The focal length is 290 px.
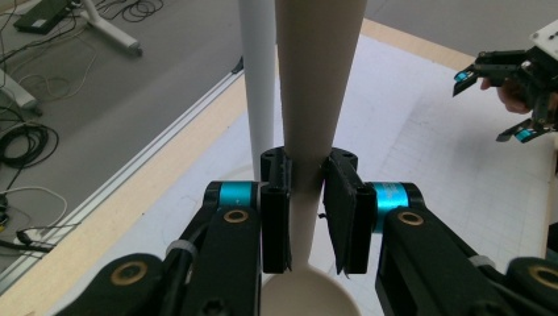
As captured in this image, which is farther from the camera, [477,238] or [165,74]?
[165,74]

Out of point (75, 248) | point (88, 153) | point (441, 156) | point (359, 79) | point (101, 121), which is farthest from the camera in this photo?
point (101, 121)

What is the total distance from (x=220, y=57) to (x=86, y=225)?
1398 millimetres

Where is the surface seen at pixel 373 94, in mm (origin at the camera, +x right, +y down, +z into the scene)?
(188, -128, 571)

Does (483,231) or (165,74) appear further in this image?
(165,74)

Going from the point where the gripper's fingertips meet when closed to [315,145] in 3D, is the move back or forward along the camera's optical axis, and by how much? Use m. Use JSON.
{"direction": "back", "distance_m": 0.022}

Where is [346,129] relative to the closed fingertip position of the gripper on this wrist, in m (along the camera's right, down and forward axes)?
(0.112, -0.059, 0.403)

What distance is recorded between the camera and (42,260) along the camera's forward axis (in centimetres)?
38.0

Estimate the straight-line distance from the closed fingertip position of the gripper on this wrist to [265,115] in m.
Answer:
0.091

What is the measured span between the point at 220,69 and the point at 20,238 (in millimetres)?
1139

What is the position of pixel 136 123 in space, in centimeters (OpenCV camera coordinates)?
(-67.8, -16.6, 134.8)

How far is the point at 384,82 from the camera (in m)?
0.591

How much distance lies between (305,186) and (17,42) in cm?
226.9

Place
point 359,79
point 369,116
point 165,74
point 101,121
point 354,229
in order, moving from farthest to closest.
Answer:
1. point 165,74
2. point 101,121
3. point 359,79
4. point 369,116
5. point 354,229

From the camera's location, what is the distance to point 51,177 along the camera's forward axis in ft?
3.871

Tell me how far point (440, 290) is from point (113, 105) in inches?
63.70

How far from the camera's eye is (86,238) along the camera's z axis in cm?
39.5

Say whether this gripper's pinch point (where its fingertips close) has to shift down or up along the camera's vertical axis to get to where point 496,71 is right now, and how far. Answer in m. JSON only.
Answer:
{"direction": "up", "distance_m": 0.133}

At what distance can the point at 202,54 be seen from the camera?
1640 millimetres

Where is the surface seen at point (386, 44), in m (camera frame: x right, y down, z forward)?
(0.250, -0.267, 0.665)

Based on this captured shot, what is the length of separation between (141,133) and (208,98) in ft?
1.188

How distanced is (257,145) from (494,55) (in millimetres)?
417

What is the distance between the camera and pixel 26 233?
3.422ft

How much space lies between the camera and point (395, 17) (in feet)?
5.573

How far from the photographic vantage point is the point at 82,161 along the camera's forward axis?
122.3 cm

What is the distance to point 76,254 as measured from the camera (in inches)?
15.08

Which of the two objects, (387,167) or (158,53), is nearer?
(387,167)
